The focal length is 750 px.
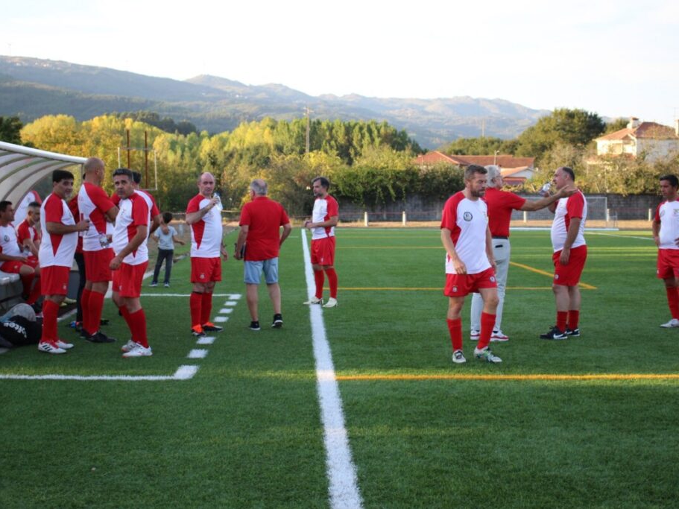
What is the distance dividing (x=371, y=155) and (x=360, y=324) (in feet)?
202

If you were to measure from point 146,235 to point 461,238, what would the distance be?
10.4ft

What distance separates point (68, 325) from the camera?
10176mm

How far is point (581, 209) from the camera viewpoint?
8.71 meters

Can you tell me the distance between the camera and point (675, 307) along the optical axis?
32.1ft

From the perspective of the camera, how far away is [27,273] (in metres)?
11.1

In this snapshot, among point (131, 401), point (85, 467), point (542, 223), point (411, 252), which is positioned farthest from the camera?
point (542, 223)

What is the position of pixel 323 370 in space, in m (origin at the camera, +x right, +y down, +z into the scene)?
(-0.15, 1.12, 7.32)

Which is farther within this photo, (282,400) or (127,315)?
(127,315)

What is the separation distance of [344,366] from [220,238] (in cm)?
281

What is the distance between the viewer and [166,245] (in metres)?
14.9

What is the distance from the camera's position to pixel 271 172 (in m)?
59.2

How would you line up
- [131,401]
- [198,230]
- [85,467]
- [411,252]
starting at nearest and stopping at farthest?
[85,467] < [131,401] < [198,230] < [411,252]

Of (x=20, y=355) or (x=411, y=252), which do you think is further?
(x=411, y=252)

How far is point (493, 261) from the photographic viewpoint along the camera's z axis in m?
7.79

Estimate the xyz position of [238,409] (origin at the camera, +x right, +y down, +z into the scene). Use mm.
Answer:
(-788, 1206, 5869)

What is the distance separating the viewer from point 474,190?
7221 mm

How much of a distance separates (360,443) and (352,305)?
7.07m

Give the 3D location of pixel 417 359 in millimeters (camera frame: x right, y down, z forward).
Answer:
(802, 1087, 7791)

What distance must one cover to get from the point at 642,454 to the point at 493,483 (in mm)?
1131

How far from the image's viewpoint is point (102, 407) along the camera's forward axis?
592 centimetres

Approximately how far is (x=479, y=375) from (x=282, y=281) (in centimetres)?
958

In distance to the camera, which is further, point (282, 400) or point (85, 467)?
point (282, 400)
